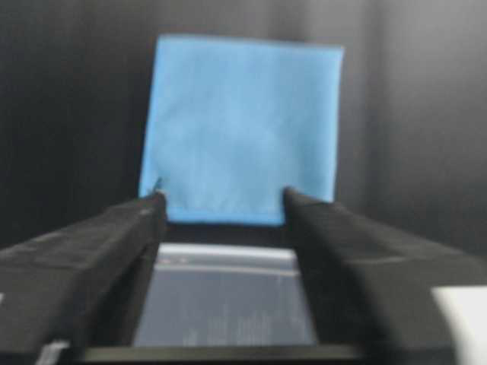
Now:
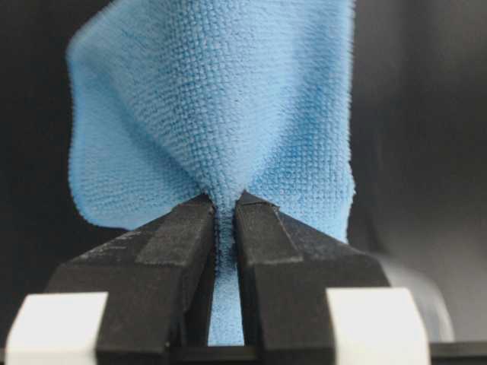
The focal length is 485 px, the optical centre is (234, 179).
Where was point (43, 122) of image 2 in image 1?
[65, 113]
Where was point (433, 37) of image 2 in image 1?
[396, 97]
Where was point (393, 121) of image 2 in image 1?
[360, 157]
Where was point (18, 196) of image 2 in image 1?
[24, 172]
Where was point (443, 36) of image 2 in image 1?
[404, 98]
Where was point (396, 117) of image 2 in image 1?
[363, 154]
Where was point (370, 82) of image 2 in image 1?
[345, 123]
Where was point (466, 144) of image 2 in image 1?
[419, 185]
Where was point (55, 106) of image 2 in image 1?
[79, 101]
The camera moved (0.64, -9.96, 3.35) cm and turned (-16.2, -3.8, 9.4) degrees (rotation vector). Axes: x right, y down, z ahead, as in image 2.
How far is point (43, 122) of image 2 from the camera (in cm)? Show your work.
Same point in image 1: (65, 113)
Lens distortion: small
Without the rotation = (65, 113) rotated by (16.2, 3.8, -9.4) degrees = (69, -4)
Parallax in y = -4 - 122 = -126 px
Pixels from centre = -4 - 179 = -183 px
Depth = (focal length * move down - pixels from centre * move ahead) / parallax = (485 * (-9.96) - (-183) * 3.35) / (-126) = (-4830.6 - (-613.05)) / (-126) = -4217.55 / (-126) = 33.5 cm
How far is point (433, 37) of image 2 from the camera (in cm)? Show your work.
Same point in image 1: (396, 97)
Lens distortion: small
Without the rotation = (396, 97) rotated by (16.2, 3.8, -9.4) degrees = (422, -92)
Parallax in y = -92 - 37 = -129 px
Pixels from centre = -92 - 179 = -271 px
Depth = (focal length * move down - pixels from centre * move ahead) / parallax = (485 * (-9.96) - (-271) * 3.35) / (-129) = (-4830.6 - (-907.85)) / (-129) = -3922.75 / (-129) = 30.4 cm
